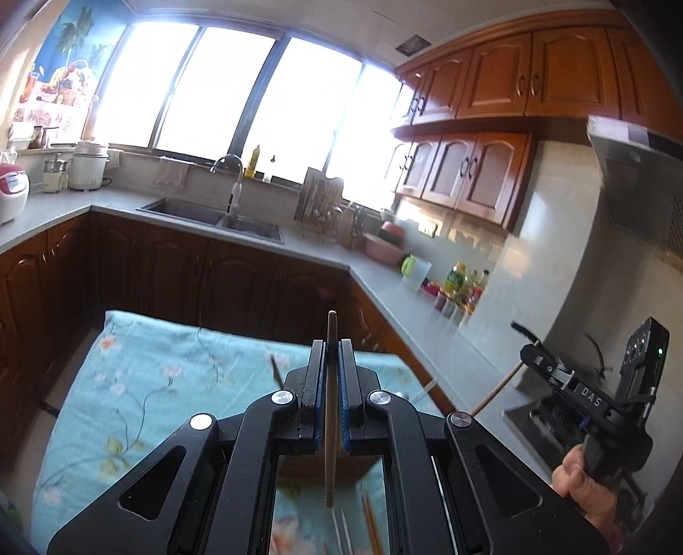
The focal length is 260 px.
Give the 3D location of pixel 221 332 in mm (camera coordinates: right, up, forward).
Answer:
(-581, -281, 1325)

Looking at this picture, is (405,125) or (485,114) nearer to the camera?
(485,114)

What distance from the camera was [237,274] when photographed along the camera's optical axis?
1224 millimetres

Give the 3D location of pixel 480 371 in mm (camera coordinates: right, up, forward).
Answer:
(491, -294, 715)

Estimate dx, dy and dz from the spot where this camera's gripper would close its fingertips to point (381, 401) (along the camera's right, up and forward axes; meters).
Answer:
(0.017, -0.004, -0.054)

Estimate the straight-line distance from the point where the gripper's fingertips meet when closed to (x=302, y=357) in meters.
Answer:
0.502

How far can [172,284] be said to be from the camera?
3.779 ft

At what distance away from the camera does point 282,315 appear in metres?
1.374

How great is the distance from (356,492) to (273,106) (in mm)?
2036

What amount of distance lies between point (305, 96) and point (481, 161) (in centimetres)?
132.6

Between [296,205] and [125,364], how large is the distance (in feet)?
4.828

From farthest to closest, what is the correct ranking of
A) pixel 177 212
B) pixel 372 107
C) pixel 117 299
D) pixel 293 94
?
pixel 372 107
pixel 293 94
pixel 177 212
pixel 117 299

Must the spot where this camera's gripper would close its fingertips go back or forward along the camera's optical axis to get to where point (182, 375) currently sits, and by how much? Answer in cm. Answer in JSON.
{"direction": "forward", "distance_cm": 28.4}

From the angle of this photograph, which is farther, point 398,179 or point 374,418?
point 398,179

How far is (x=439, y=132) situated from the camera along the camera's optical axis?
1202 mm

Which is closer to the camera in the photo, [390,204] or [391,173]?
[391,173]

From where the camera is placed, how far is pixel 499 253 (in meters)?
1.080

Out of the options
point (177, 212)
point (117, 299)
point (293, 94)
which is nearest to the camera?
point (117, 299)

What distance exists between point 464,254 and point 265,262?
1.051m

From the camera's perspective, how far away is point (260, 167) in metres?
1.614

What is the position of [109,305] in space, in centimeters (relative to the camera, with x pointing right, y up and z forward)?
(-120.5, -13.6, 107.3)

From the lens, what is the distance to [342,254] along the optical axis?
1534 mm

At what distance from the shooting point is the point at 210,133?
1.509 meters

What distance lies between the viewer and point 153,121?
1.326m

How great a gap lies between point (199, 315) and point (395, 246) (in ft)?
4.077

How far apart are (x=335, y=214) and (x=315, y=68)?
3.879ft

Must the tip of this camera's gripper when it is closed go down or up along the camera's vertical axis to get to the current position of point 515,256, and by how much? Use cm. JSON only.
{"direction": "up", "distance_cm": 12.0}
